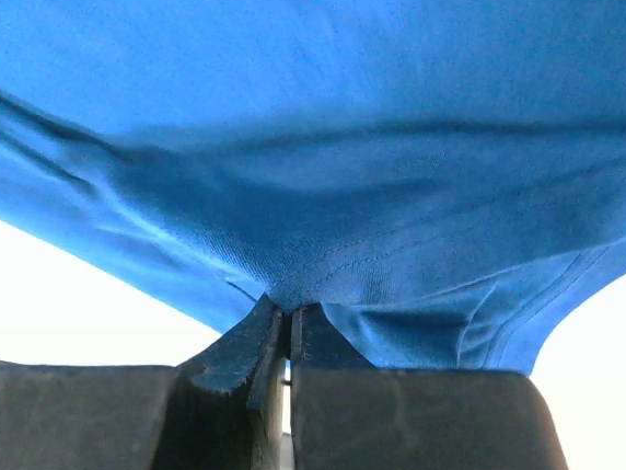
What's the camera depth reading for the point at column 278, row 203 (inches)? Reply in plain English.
Somewhere near 7.1 inches.
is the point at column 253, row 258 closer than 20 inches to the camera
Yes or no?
yes
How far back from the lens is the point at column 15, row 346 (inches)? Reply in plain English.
The depth is 13.0 inches.
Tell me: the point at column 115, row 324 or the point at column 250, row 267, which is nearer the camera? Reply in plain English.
Closer: the point at column 250, row 267
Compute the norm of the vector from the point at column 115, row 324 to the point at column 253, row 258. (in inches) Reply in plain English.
About 6.3 inches apart.
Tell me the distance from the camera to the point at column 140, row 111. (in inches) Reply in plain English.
Around 6.6 inches.
